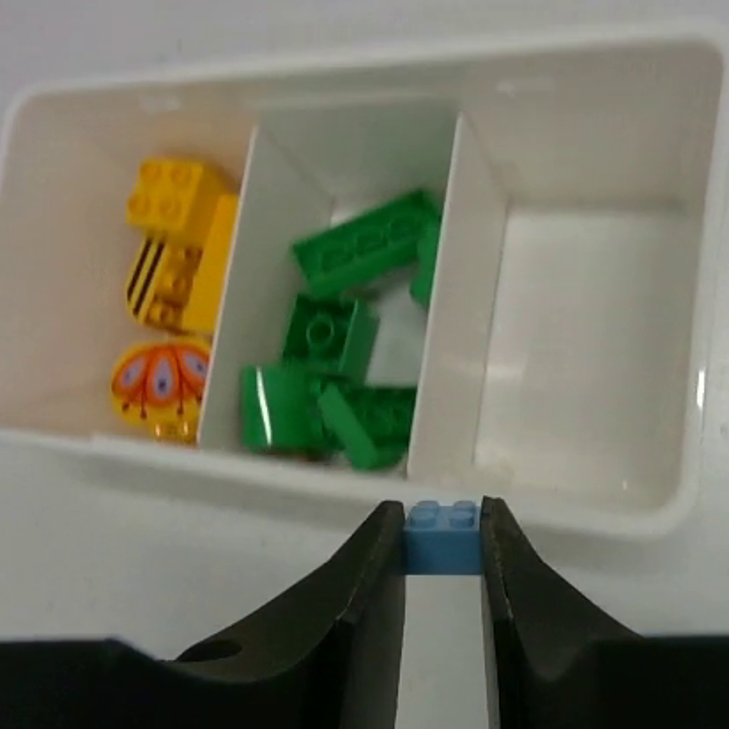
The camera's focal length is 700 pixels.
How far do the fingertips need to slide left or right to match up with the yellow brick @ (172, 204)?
Roughly 0.120 m left for the yellow brick @ (172, 204).
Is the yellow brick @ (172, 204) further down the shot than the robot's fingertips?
No.
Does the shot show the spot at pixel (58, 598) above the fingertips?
No.
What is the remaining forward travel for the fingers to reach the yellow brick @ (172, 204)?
That'd be 0.182 m.
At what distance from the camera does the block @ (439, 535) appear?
Roughly 0.141 m.
